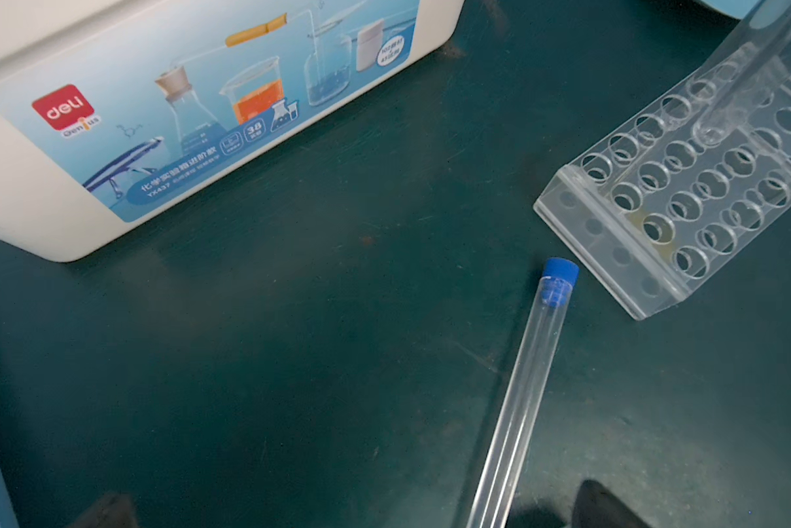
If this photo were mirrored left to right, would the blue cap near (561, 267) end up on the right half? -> no
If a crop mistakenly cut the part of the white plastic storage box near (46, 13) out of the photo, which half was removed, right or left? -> left
